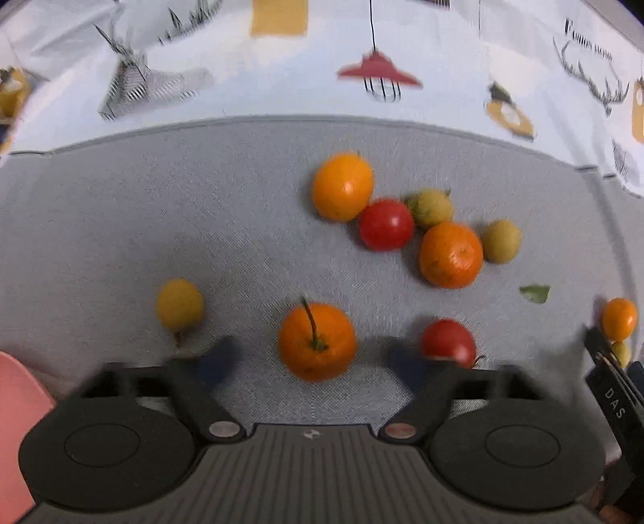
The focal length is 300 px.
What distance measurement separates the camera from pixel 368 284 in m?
0.169

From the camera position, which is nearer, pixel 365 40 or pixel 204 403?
pixel 204 403

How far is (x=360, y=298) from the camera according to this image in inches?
6.55

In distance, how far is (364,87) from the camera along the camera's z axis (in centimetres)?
22.2

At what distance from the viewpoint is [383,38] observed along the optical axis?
23.7cm

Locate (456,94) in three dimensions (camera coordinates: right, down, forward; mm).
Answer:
(135, -167, 227)

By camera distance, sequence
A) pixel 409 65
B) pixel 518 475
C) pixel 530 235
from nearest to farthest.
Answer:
pixel 518 475
pixel 530 235
pixel 409 65

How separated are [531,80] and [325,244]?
13.61 inches

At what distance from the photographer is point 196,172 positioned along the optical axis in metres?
0.191

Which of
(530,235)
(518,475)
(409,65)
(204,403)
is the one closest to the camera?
(518,475)

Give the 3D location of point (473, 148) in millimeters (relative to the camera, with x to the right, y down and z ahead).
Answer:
(130, -99, 206)

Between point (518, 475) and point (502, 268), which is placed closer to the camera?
point (518, 475)

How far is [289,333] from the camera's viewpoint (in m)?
0.136

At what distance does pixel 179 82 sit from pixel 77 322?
0.740 ft

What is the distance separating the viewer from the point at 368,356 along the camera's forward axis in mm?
156

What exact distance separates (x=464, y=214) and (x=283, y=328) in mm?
143

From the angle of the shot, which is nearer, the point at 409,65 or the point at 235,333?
the point at 235,333

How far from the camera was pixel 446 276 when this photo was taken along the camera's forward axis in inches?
6.04

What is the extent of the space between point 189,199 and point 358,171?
0.362 ft

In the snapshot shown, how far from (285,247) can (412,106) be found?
0.545 ft

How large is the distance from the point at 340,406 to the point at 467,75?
32.5 cm

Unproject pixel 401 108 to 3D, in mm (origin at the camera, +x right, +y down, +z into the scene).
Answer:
(73, -135, 216)

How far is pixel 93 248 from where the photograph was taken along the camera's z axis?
0.558 ft
